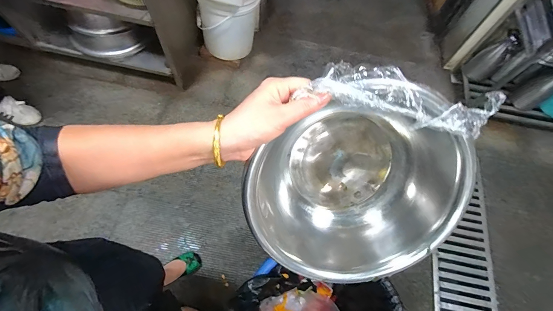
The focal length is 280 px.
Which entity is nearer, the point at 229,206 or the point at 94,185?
the point at 94,185

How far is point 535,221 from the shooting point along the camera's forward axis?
1424 millimetres

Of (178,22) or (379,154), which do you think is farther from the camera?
(178,22)

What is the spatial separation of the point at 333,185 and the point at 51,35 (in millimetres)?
1695

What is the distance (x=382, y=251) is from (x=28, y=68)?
79.28 inches

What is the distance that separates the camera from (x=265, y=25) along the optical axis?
1819 millimetres

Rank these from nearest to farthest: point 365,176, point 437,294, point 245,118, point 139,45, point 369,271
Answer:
point 245,118 < point 369,271 < point 365,176 < point 437,294 < point 139,45

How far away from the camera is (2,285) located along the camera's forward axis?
0.174 m

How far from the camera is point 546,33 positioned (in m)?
1.324

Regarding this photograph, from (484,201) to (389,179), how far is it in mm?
1392

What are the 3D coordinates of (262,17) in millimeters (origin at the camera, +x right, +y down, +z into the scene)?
(-87, -872, 1772)

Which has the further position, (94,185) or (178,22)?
(178,22)

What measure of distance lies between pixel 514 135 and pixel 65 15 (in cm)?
238.0

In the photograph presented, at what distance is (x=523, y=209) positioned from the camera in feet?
4.761

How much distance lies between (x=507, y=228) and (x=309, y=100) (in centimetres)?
164.6

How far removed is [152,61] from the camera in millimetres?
1479

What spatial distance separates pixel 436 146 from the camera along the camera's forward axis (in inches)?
15.62

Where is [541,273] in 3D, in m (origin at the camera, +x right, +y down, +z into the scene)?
(1.210, 0.540, 1.275)

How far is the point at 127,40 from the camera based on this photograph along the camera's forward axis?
4.674 ft

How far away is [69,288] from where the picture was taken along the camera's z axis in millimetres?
208

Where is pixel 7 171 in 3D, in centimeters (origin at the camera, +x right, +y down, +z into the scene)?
(-22.9, 1.3, 23.8)

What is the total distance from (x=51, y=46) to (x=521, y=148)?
8.400 ft

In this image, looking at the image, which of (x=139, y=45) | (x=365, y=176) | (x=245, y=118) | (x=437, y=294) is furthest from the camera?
(x=139, y=45)
